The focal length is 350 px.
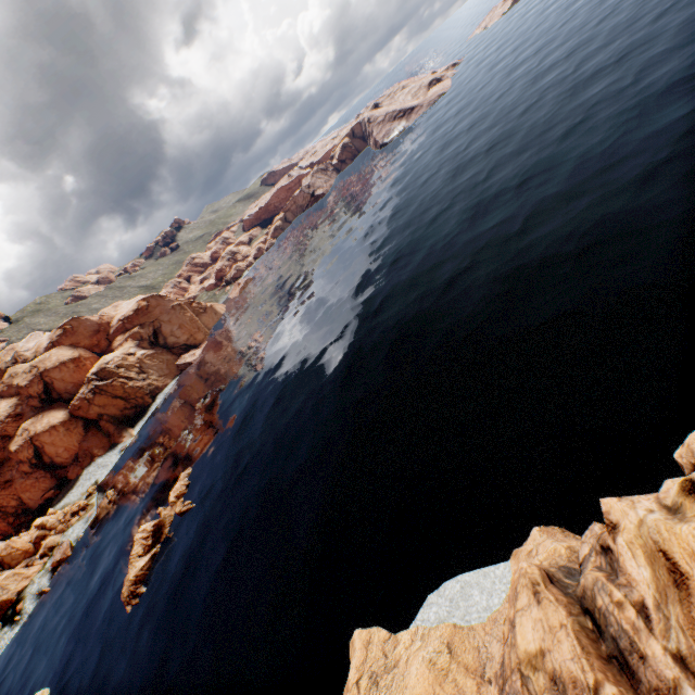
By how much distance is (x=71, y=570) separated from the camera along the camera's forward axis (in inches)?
2213

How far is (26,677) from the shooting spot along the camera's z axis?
43844 mm

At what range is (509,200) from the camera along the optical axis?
149 feet

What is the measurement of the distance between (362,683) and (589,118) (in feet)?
210

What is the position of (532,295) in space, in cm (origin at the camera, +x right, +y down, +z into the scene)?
(1701, -474, 3192)

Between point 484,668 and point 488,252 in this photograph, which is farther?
point 488,252

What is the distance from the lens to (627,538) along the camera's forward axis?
817 centimetres

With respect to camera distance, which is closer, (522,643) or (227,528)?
(522,643)

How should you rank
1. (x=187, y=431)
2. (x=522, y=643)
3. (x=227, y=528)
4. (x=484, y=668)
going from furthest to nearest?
(x=187, y=431) → (x=227, y=528) → (x=484, y=668) → (x=522, y=643)

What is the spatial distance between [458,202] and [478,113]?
4107 cm

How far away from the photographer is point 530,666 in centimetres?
930

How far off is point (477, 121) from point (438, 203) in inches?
1276

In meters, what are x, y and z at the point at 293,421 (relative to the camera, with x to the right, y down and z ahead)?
(-6.72, 9.31, 43.47)

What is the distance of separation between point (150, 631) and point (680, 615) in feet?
147

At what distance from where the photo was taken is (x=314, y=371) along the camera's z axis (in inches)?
1912

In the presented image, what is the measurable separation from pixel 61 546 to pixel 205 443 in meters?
34.1

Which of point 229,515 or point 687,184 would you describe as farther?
point 229,515

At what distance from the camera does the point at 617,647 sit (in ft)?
24.8

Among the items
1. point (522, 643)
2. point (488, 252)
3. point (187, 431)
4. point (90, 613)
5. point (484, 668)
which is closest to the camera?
point (522, 643)

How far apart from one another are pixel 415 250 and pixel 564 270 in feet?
82.8

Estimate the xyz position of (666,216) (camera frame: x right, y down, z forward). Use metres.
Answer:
(25.98, -10.67, 28.33)

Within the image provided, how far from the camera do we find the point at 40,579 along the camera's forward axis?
196 ft

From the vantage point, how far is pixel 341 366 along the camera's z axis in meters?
44.8
